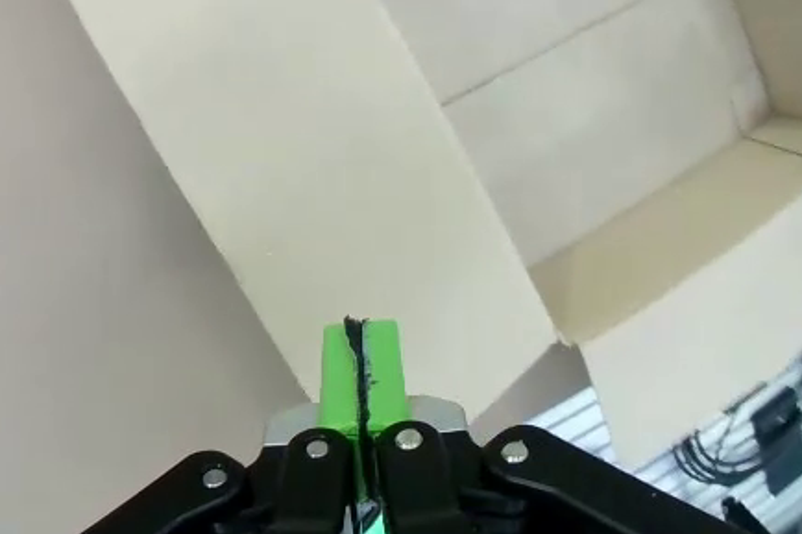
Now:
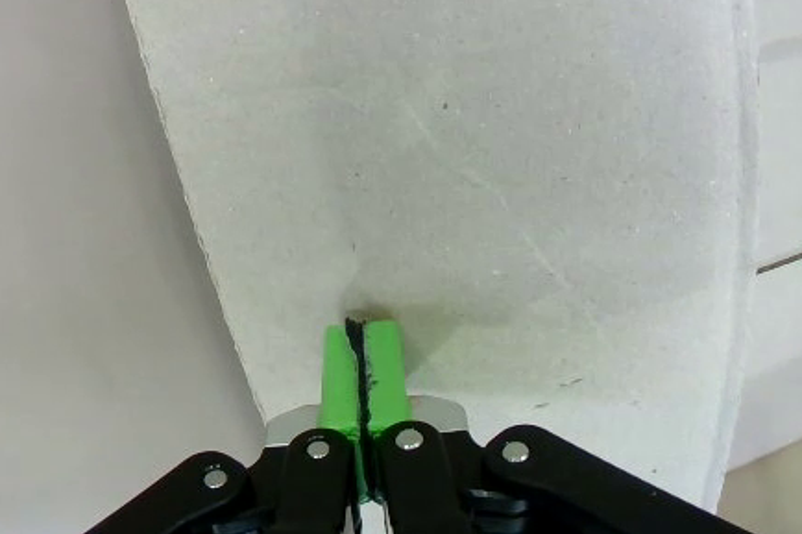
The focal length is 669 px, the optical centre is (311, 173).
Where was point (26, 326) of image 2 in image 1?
[88, 230]
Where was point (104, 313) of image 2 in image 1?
[131, 204]
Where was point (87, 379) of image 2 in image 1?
[130, 256]
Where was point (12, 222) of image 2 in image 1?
[71, 165]
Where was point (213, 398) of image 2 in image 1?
[204, 243]
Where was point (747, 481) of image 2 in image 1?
[601, 227]
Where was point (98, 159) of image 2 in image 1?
[110, 113]
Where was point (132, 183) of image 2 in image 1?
[130, 120]
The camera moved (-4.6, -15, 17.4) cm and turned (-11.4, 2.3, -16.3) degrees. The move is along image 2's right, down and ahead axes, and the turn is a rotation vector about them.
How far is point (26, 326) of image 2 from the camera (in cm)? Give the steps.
In image 1: (88, 230)
Lens distortion: too large to triangulate
Depth: about 24.2 cm
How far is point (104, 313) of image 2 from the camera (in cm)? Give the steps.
In image 1: (131, 204)
Lens distortion: too large to triangulate
Depth: about 23.8 cm
